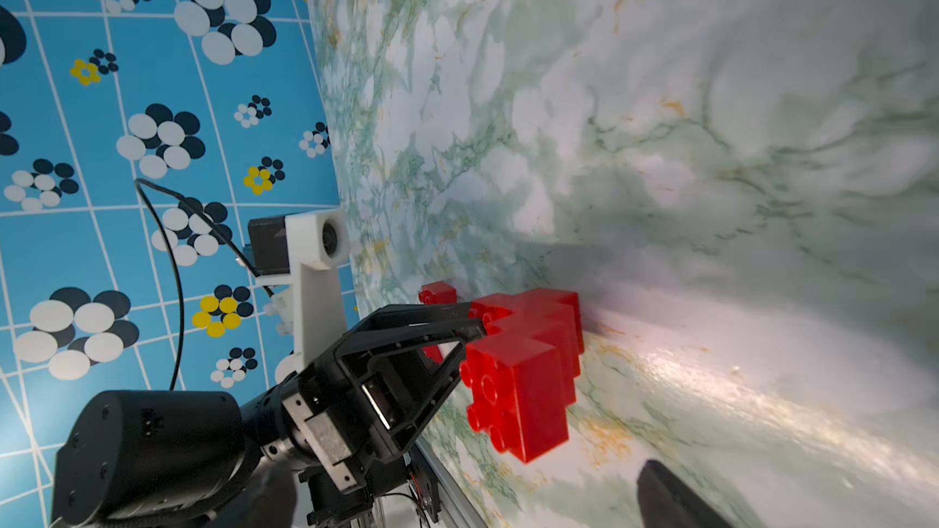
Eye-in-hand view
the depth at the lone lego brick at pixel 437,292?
Maybe 29.7 centimetres.
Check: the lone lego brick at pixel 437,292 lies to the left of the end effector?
Yep
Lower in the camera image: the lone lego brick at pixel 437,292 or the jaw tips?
In the camera image, the jaw tips appear lower than the lone lego brick at pixel 437,292.
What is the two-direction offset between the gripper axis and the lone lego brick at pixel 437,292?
The gripper should go 1.7 centimetres to the left and 5.7 centimetres down.
